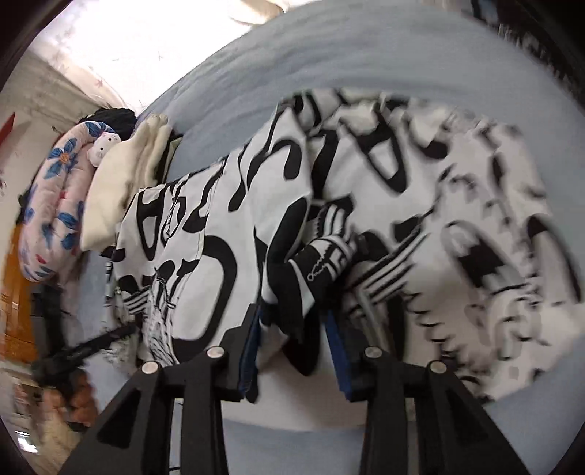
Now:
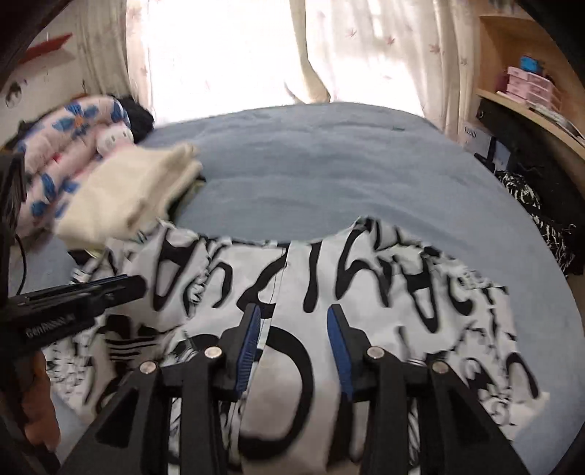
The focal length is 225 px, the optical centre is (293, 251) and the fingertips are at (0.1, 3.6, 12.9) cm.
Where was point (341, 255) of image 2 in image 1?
[266, 142]
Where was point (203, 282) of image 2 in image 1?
[169, 220]
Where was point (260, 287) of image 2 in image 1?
[202, 204]
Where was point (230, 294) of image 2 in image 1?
[182, 221]
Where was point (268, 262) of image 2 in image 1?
[209, 179]
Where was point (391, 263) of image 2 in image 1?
[336, 129]
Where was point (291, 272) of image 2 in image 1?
[226, 179]
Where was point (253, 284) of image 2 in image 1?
[199, 204]
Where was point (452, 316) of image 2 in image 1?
[423, 168]
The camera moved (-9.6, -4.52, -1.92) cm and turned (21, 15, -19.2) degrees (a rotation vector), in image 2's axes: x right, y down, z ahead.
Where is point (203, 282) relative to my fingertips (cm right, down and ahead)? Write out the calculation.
Match in image 1: (169, 220)
Lens distortion: large, but it has little effect on this depth
Without the rotation = (169, 220) rotated by (-21, -15, 19.2) degrees = (89, 246)
Parallax in x = 89 − 203 = -114 px
Pixels from centre = 89 − 293 = -204 px
Depth = (focal length × move right − pixels from centre × move ahead) ÷ parallax = (225 × (-9.6) − (-204) × (-1.92)) ÷ (-114) = (-2160 − 391.68) ÷ (-114) = -2551.68 ÷ (-114) = 22.4 cm
Right of the camera ≈ -9.7 cm
Down from the camera ≈ 3.3 cm
From the fingertips = (right, down, depth) − fingertips = (-9.7, 3.3, 22.4) − (0.1, 3.6, 12.9) = (-9.8, -0.3, 9.5) cm
Would the fingertips close on that exact spot? no
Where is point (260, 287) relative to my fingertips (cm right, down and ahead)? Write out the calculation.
Match in image 1: (202, 204)
Lens distortion: small
Without the rotation = (202, 204) rotated by (-21, -15, 19.2) degrees = (139, 244)
Parallax in x = 139 − 260 = -121 px
Pixels from centre = 139 − 293 = -154 px
Depth = (focal length × move right − pixels from centre × move ahead) ÷ parallax = (225 × (-9.6) − (-154) × (-1.92)) ÷ (-121) = (-2160 − 295.68) ÷ (-121) = -2455.68 ÷ (-121) = 20.3 cm
Right of the camera = (x − centre x) × depth ÷ focal length = (260 − 293) × 20.3 ÷ 225 = -3.0 cm
Down from the camera = (y − centre y) × depth ÷ focal length = (287 − 251) × 20.3 ÷ 225 = 3.2 cm
From the fingertips = (right, down, depth) − fingertips = (-3.0, 3.2, 20.3) − (0.1, 3.6, 12.9) = (-3.1, -0.4, 7.4) cm
Would the fingertips close on that exact spot? no
